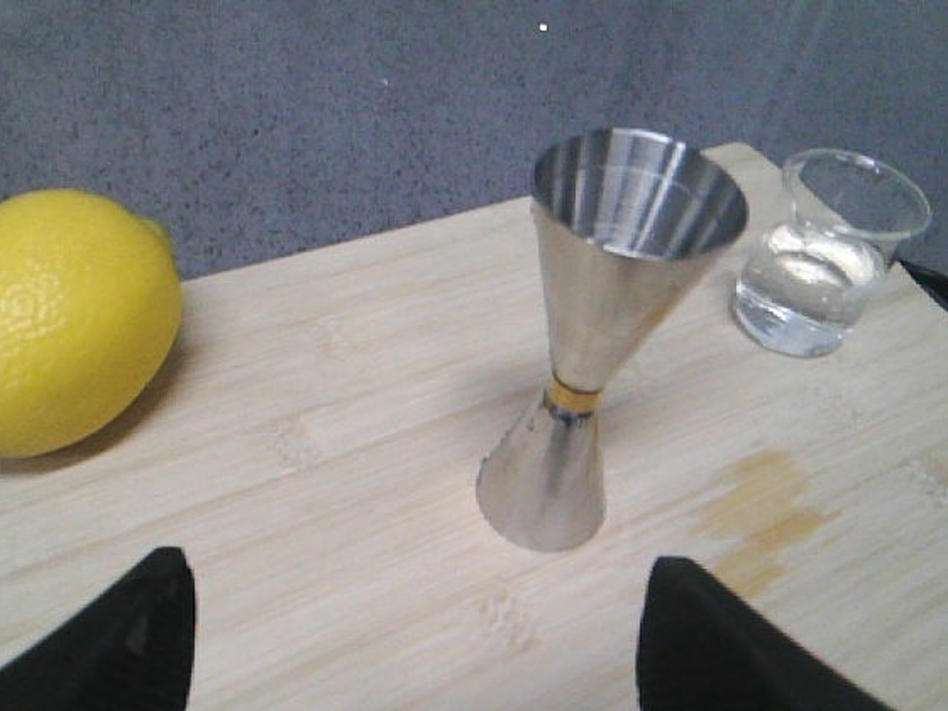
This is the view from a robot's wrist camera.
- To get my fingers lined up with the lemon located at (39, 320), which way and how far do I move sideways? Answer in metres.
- 0.101 metres left
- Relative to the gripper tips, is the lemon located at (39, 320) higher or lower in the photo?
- higher
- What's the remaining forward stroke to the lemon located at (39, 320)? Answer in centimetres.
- 11.8 centimetres
